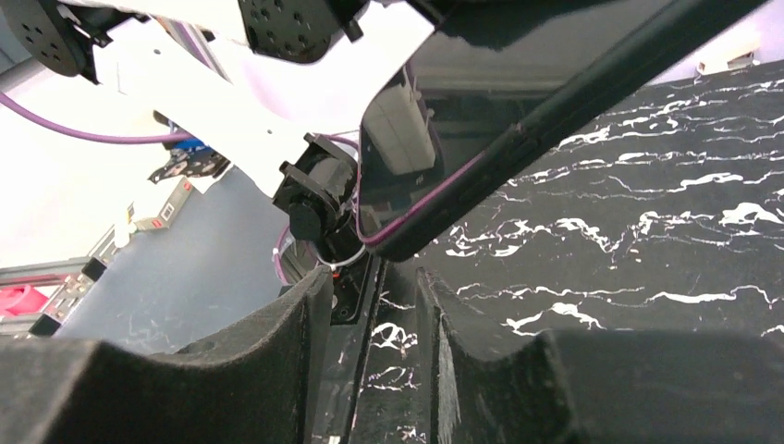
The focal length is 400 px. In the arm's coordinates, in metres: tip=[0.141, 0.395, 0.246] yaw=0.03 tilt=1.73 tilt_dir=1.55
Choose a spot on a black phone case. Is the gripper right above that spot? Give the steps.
Black phone case: pixel (687, 23)
Going straight down, the gripper lands at: (371, 273)
Error right in the image: about 0.082 m
Error up in the image: about -0.028 m, after correcting for the viewing angle (in raw pixels, the point is above the landing spot)
Image right, in the arm's axes = (cos(yaw), sin(yaw)) = (cos(0.03), sin(0.03)) = (1.000, 0.030)
Image up, in the arm's axes = (-sin(yaw), cos(yaw)) = (-0.030, 1.000)
Move = error right * image right + error up * image up = 0.082 * (1.000, 0.030) + (-0.028) * (-0.030, 1.000) = (0.083, -0.026) m
Target = tip + move = (0.141, 0.395) + (0.083, -0.026) = (0.224, 0.369) m
Distance to move = sqrt(0.083^2 + (-0.026)^2) = 0.087 m
Lined up (within 0.02 m)? 0.087 >= 0.02, so no
